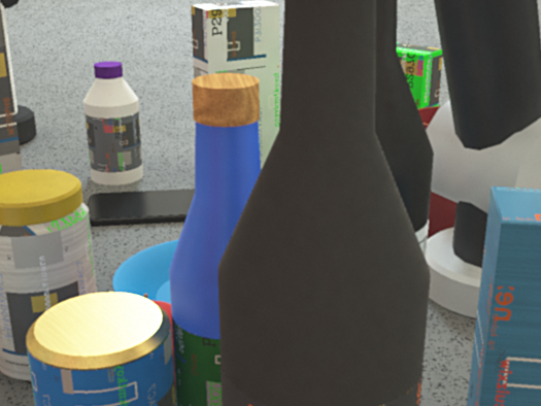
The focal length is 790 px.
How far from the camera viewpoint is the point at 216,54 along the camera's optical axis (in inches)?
33.34

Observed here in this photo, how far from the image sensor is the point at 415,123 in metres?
0.389

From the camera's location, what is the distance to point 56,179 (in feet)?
1.732

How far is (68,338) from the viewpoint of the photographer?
36.2cm

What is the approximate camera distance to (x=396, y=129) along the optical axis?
0.379 meters

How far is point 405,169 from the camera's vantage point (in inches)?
14.96

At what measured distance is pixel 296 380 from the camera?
0.849 ft

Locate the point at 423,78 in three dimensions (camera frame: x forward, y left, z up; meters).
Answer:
(0.783, -0.152, 0.123)

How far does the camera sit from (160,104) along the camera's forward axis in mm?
1209

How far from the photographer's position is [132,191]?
34.34 inches
